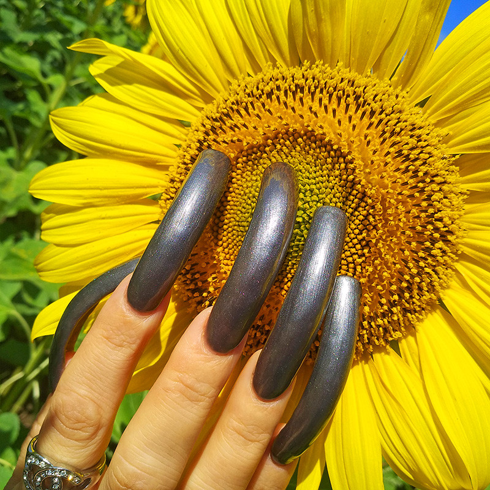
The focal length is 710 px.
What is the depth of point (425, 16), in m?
0.217
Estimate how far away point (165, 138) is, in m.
0.259
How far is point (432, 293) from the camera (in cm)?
23.1
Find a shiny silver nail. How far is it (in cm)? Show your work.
Pixel: (303, 304)
Opposite edges: (266, 397), (338, 208)
Apparent size = √((338 − 266)² + (397 − 208)²) = 202 px
Actual size ≈ 5.5 cm
Depth = focal length × actual size / apparent size = 710 × 5.5 / 202 = 19.3 cm
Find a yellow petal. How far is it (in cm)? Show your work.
Pixel: (149, 70)
Opposite edges: (79, 41), (211, 100)
Apparent size = √((211 − 79)² + (100 − 41)²) = 145 px
Actual size ≈ 5.1 cm
Depth = focal length × actual size / apparent size = 710 × 5.1 / 145 = 25.0 cm
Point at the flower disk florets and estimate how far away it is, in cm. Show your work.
Pixel: (333, 171)
Opposite edges: (206, 107), (451, 271)
Apparent size = √((451 − 206)² + (271 − 107)²) = 295 px
Actual size ≈ 9.5 cm
Depth = focal length × actual size / apparent size = 710 × 9.5 / 295 = 22.9 cm
